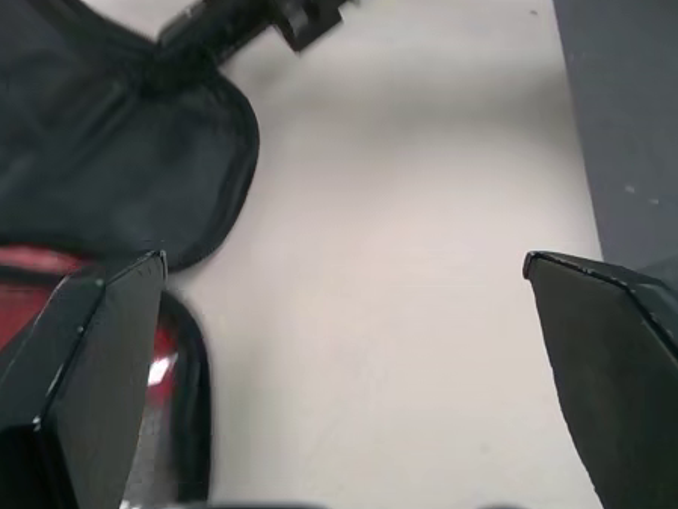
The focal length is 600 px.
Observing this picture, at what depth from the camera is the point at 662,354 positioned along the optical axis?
0.072 metres

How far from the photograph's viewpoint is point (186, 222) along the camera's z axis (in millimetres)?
254

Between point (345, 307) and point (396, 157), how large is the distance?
92 mm

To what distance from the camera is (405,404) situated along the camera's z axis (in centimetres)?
22.3

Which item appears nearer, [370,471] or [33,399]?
[33,399]

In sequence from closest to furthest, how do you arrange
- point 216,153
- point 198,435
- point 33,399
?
1. point 33,399
2. point 198,435
3. point 216,153

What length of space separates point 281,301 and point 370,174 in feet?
0.273

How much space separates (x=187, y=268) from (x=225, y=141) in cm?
6.9

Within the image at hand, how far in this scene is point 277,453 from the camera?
0.210 metres

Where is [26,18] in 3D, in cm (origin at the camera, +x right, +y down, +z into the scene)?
(-16.6, -12.5, 29.7)

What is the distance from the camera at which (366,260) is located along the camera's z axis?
0.259 meters

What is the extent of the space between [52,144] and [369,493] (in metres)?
0.202

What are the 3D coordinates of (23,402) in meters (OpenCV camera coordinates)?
(-0.032, 0.015, 0.059)

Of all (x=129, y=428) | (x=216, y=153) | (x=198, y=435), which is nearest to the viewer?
(x=129, y=428)

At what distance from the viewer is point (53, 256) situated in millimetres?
235

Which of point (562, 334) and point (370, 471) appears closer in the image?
point (562, 334)

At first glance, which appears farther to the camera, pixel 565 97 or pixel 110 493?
pixel 565 97

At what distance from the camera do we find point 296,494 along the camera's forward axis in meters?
0.202

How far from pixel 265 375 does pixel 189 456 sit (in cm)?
4.1

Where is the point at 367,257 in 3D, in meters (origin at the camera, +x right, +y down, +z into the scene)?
(0.012, 0.001, 0.260)

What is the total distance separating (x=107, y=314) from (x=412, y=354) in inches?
6.82

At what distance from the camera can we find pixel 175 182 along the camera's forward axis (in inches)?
10.47

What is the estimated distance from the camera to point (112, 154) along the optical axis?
269mm
